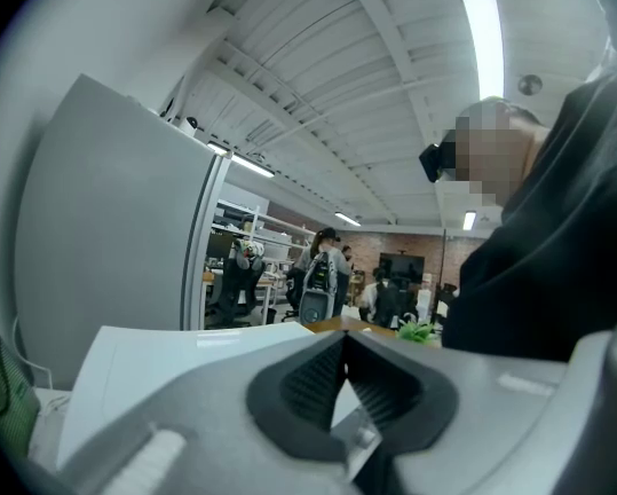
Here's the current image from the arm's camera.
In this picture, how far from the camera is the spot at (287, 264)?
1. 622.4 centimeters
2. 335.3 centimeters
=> 2.
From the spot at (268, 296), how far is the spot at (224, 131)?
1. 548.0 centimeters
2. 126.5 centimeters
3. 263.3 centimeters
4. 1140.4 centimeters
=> 3.
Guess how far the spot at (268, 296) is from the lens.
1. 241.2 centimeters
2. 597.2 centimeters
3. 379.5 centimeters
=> 1.
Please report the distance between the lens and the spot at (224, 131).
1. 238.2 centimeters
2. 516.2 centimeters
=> 1.
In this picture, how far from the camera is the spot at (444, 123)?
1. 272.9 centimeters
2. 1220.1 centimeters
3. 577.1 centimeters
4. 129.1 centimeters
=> 4.
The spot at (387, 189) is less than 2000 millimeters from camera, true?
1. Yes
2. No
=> 2.
